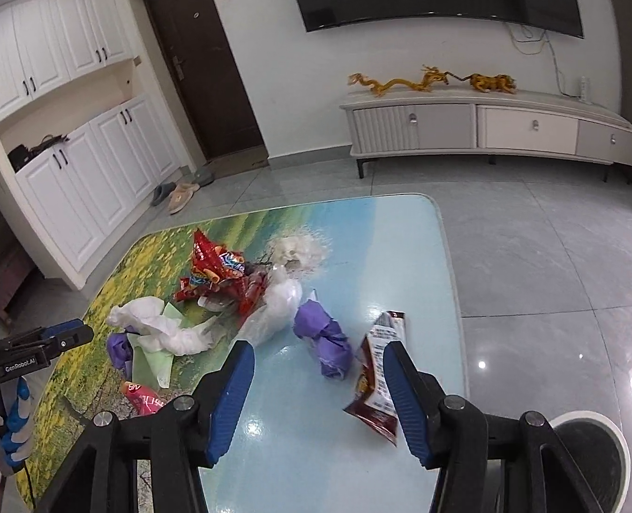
Operator: between point <248, 117> and the tabletop @ <324, 464> which is further from camera
Options: point <248, 117> | the tabletop @ <324, 464>
Robot: point <248, 117>
Operator: between point <451, 469> and point <464, 214> which is further from camera
Options: point <464, 214> | point <451, 469>
Robot: point <464, 214>
Operator: between point <166, 173> and point <172, 199> which is further from camera
Options: point <166, 173> | point <172, 199>
Robot: point <166, 173>
Operator: between point <262, 387> and point <199, 74> which is further from camera
Options: point <262, 387> | point <199, 74>
Robot: point <199, 74>
